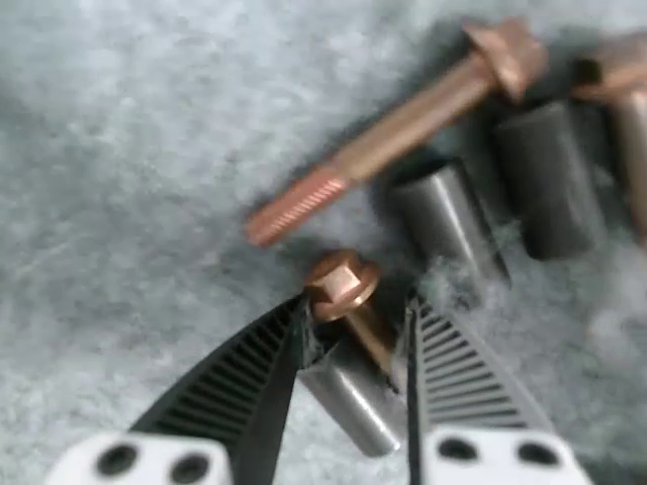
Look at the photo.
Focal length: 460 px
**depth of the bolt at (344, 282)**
~10.4 centimetres

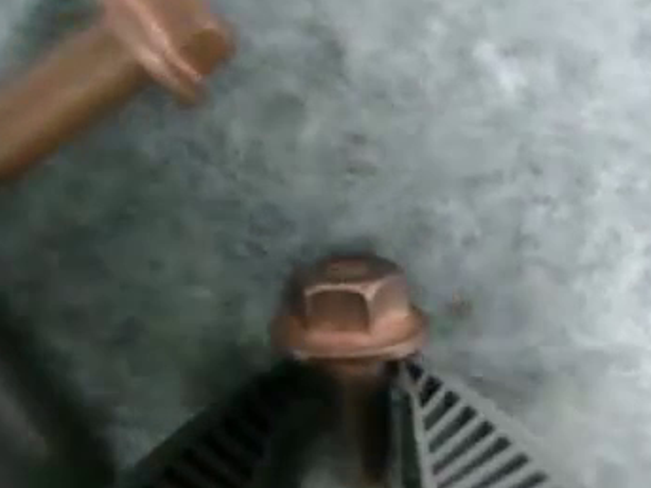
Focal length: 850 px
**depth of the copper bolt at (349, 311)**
~11.1 centimetres

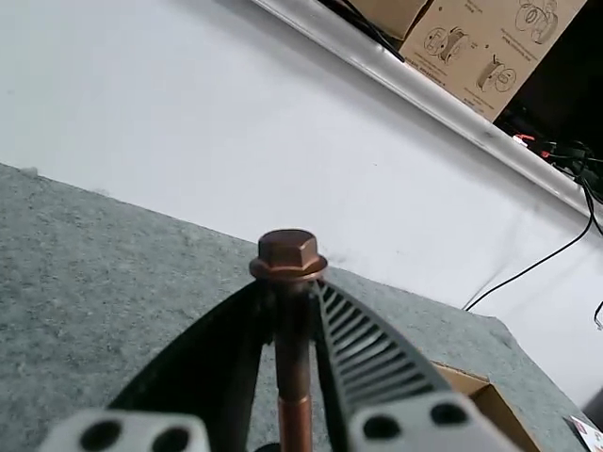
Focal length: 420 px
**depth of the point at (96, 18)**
~37.3 centimetres

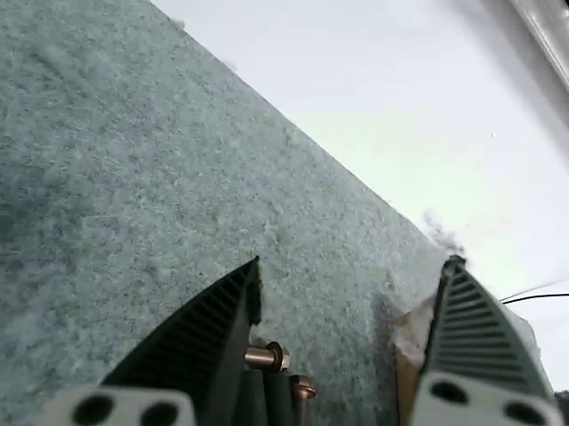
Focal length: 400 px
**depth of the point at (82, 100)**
~26.3 centimetres

